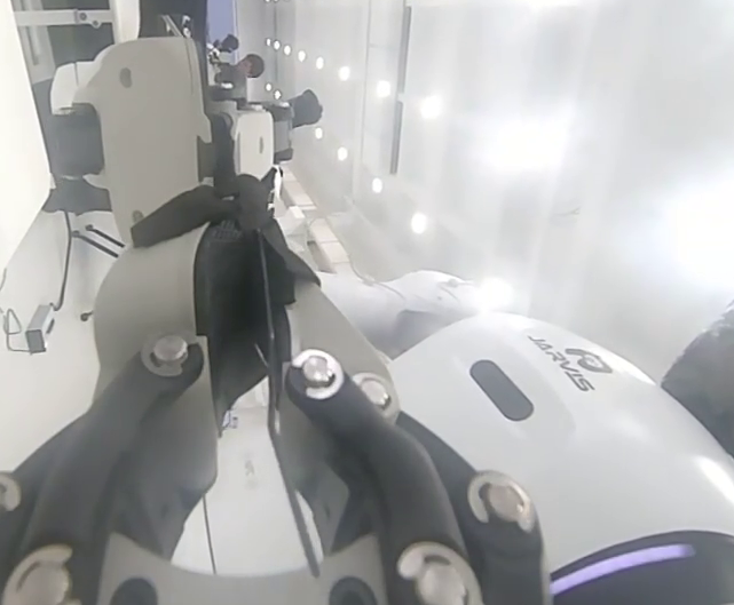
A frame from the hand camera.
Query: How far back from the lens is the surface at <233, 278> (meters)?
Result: 0.128
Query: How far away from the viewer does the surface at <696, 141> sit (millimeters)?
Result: 4142
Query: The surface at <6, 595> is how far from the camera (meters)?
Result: 0.057
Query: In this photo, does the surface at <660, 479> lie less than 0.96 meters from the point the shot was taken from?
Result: Yes.
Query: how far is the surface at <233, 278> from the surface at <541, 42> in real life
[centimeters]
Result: 553.6
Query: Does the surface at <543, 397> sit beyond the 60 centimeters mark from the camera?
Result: No.
